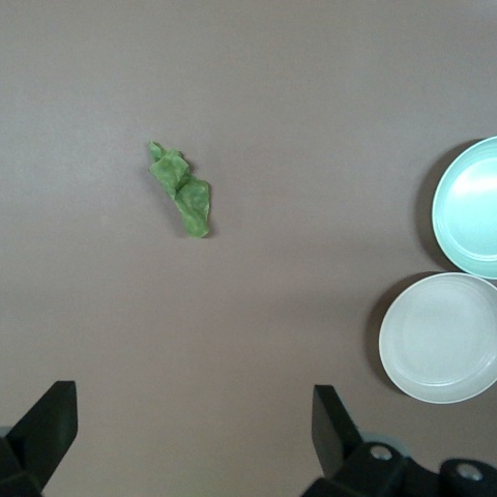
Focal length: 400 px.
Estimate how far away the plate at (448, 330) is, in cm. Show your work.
Physical size ~ 19.0 cm
Edge pixels: (402, 293), (493, 383)
Apparent size = sqrt((493 - 402)**2 + (383 - 293)**2) = 128 px
Depth = focal length * physical size / apparent size = 400 * 19.0 / 128 = 59.4 cm
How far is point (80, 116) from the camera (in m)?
0.557
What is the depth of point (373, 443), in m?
0.111
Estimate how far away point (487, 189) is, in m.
0.563
